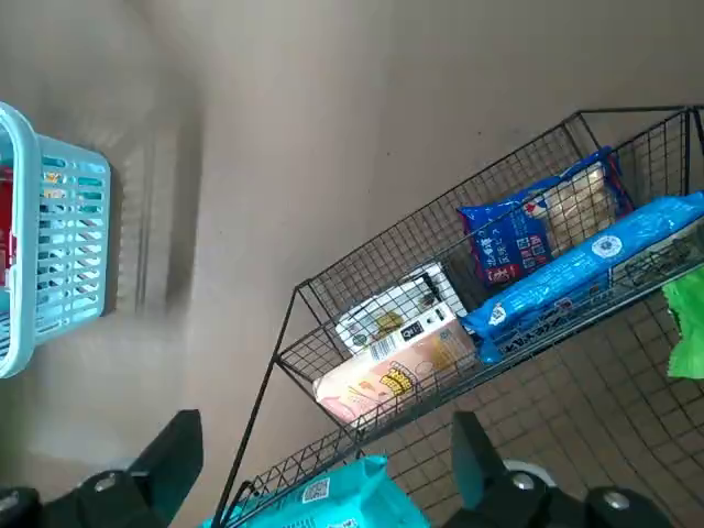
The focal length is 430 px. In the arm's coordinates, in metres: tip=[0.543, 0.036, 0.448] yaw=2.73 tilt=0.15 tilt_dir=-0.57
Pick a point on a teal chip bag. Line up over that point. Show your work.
Teal chip bag: pixel (355, 495)
Spot straight below the gripper: (394, 277)
Error right in the image ≈ 0.000 m
Error up in the image ≈ -0.073 m
Image right, in the arm's axes = (cos(yaw), sin(yaw)) = (cos(2.73), sin(2.73)) = (-0.916, 0.400)
Image up, in the arm's axes = (-sin(yaw), cos(yaw)) = (-0.400, -0.916)
Move = error right × image right + error up × image up = 0.000 × (-0.916, 0.400) + (-0.073) × (-0.400, -0.916) = (0.029, 0.067) m
Target = tip + move = (0.543, 0.036) + (0.029, 0.067) = (0.572, 0.103) m
Length of the move = √(0.029² + 0.067²) = 0.073 m
Lined up before the move (within 0.02 m)? 0.073 ≥ 0.02, so no
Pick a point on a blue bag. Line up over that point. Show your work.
Blue bag: pixel (570, 277)
Spot straight below the gripper: (394, 277)
Error right in the image ≈ 0.161 m
Error up in the image ≈ 0.023 m
Image right, in the arm's axes = (cos(yaw), sin(yaw)) = (cos(2.73), sin(2.73)) = (-0.916, 0.400)
Image up, in the arm's axes = (-sin(yaw), cos(yaw)) = (-0.400, -0.916)
Move = error right × image right + error up × image up = 0.161 × (-0.916, 0.400) + 0.023 × (-0.400, -0.916) = (-0.157, 0.043) m
Target = tip + move = (0.543, 0.036) + (-0.157, 0.043) = (0.386, 0.079) m
Length of the move = √((-0.157)² + 0.043²) = 0.163 m
Lined up before the move (within 0.02 m)? 0.163 ≥ 0.02, so no
